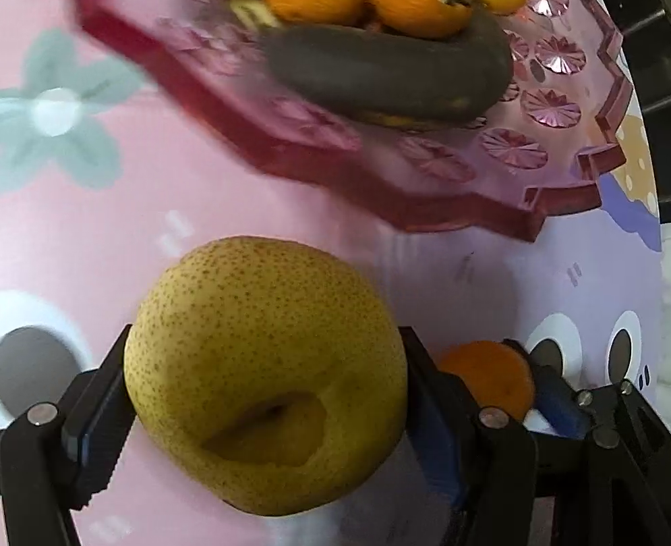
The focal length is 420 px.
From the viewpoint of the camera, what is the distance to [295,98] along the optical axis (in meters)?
0.121

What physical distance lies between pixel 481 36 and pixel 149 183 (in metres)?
0.146

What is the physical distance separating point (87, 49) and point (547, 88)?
8.24 inches

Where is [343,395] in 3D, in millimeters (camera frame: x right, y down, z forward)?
(2, 26, 87)

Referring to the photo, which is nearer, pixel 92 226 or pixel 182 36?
pixel 182 36

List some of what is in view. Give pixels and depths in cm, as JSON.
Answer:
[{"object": "orange", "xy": [488, 377], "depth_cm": 15.0}, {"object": "pink plate", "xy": [400, 202], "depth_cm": 9.5}, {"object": "large yellow pear", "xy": [266, 377], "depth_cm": 8.2}]

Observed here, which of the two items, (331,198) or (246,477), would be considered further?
(331,198)

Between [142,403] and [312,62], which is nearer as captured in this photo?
[142,403]

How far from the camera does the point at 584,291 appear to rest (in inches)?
9.08

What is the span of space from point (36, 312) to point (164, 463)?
0.074m

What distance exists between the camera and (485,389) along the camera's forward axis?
14.9cm

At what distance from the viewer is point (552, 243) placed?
218 millimetres

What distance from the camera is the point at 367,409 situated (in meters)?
0.089

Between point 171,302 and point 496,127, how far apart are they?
0.141 metres

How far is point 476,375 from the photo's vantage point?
150 mm

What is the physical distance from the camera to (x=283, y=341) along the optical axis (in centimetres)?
8.3

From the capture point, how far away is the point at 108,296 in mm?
131

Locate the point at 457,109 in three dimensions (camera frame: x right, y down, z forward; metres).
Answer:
(0.043, -0.054, 0.130)
